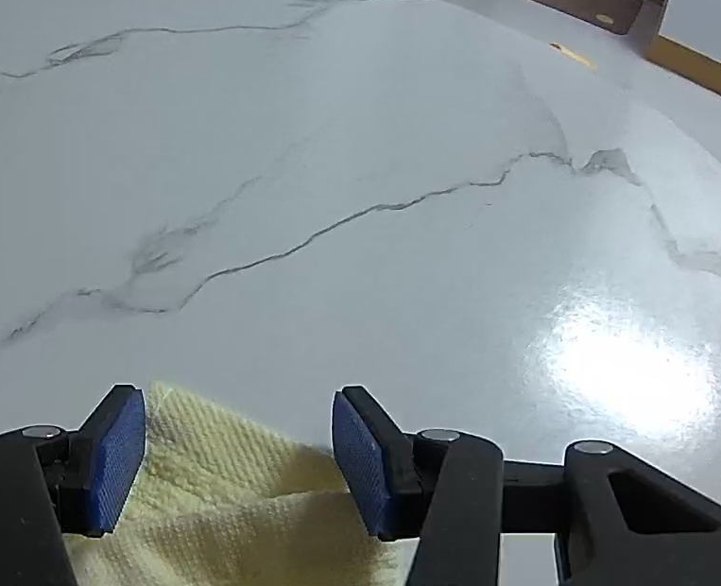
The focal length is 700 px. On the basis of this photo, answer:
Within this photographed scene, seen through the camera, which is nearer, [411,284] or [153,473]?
[153,473]

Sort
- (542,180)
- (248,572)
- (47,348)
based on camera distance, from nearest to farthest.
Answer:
(248,572), (47,348), (542,180)

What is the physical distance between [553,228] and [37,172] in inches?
7.21

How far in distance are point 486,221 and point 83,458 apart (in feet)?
0.56

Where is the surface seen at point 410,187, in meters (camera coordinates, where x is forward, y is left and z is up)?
(0.244, -0.018, 0.036)

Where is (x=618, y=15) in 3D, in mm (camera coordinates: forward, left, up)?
(1975, -836, 835)

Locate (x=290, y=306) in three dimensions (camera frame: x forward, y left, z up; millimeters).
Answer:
(202, 20, -4)

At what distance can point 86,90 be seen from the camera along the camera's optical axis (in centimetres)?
26.4

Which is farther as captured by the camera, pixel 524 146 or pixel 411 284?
pixel 524 146

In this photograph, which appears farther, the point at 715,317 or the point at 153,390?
the point at 715,317

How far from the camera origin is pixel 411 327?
20.3cm

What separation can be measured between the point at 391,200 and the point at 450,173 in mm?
29

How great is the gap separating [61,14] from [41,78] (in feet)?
0.21

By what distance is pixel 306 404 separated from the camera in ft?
0.59

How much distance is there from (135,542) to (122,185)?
0.452 ft

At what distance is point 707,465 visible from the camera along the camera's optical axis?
0.18 meters

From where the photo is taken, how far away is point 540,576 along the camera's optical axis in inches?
6.00

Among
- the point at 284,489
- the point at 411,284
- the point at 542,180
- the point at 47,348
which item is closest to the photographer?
the point at 284,489

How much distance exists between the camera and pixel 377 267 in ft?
0.71

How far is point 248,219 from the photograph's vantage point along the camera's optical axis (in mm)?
224

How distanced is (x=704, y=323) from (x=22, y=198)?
9.31 inches

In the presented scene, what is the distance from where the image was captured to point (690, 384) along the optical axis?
0.662ft

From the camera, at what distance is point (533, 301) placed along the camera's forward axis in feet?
0.71
